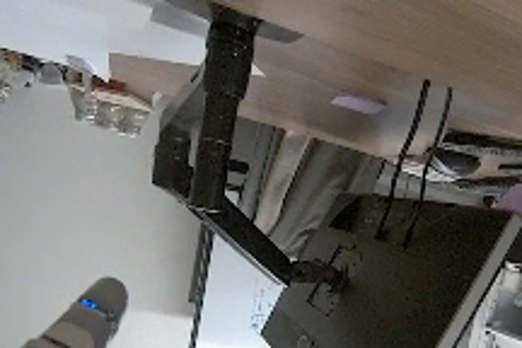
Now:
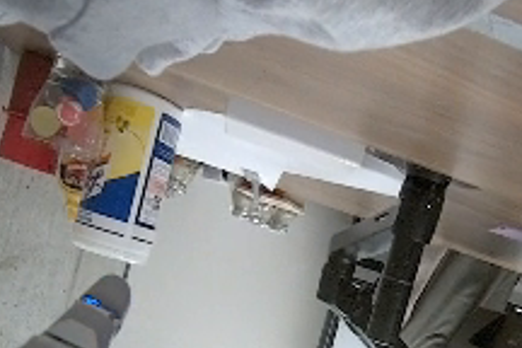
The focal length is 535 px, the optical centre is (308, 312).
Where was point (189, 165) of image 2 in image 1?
[8, 59]
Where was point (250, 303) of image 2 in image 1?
[118, 222]
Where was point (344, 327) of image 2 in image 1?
[220, 236]
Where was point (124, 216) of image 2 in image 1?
out of view
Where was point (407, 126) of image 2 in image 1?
out of view
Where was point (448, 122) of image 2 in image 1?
out of view
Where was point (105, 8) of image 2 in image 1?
out of view
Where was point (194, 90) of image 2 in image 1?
out of view
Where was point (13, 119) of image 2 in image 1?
out of view
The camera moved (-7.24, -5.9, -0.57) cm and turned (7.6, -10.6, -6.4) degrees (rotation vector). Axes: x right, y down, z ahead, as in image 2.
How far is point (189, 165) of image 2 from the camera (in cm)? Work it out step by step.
Match in image 1: (8, 59)
Lens distortion: small, but non-square pixels can throw off triangulation
Estimated depth ≈ 124.3 cm
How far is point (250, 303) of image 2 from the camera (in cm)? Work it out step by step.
Match in image 1: (118, 222)
Lens distortion: small, but non-square pixels can throw off triangulation
Estimated depth ≈ 217.3 cm
